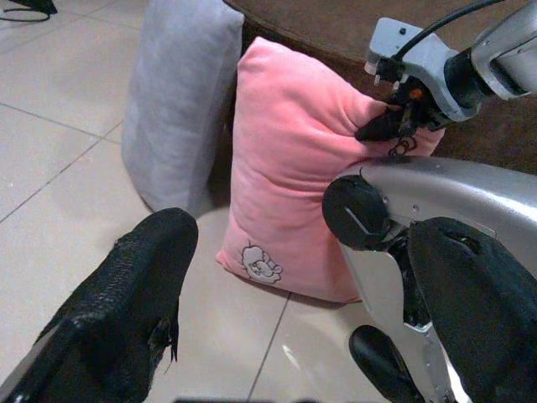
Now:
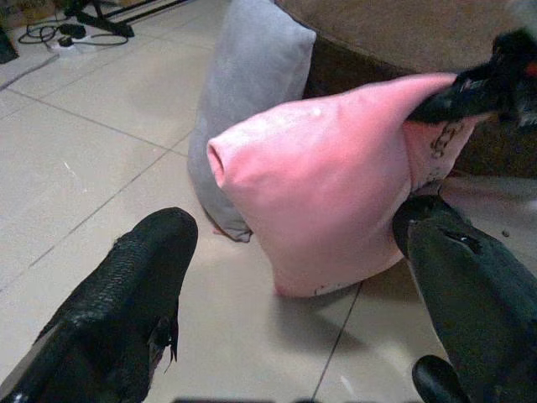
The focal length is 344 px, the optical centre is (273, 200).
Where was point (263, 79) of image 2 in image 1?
[193, 62]
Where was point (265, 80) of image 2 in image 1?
[195, 63]
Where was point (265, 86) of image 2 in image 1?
[196, 70]
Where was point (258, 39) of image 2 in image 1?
[186, 20]
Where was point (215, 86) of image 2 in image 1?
[144, 69]
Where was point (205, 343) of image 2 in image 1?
hidden
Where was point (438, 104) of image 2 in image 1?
moved
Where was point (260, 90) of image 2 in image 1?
[191, 73]
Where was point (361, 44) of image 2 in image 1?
[289, 28]
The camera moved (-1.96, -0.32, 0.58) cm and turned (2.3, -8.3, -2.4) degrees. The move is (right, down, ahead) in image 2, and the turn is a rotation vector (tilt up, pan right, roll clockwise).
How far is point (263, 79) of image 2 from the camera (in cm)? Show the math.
Same point in image 1: (193, 62)
Lens distortion: small
With the camera's turn undone = (193, 62) rotated by (-2.3, 8.3, 2.4) degrees = (250, 78)
Disparity in x = 250 - 263 = -13 px
Pixels from centre = 250 - 273 = -23 px
Depth = (focal length * move right - pixels from centre * move ahead) / disparity = (344 * (-1.96) - (-23) * 0.58) / (-13) = (-674.24 - (-13.34)) / (-13) = -660.9 / (-13) = 50.8 cm
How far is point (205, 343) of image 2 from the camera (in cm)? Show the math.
Same point in image 1: hidden, so can't triangulate
Depth by eye ≈ 56.5 cm
